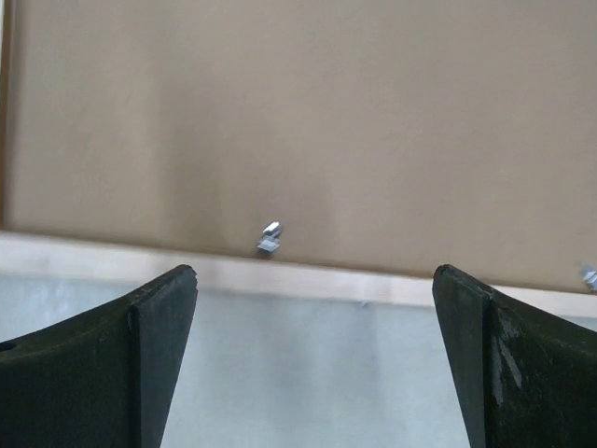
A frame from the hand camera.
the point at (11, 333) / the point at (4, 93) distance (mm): 101
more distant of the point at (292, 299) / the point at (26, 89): point at (292, 299)
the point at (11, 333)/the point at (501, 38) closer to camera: point at (11, 333)
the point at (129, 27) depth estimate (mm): 170
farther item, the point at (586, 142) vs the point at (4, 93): point at (586, 142)
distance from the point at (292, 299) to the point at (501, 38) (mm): 176
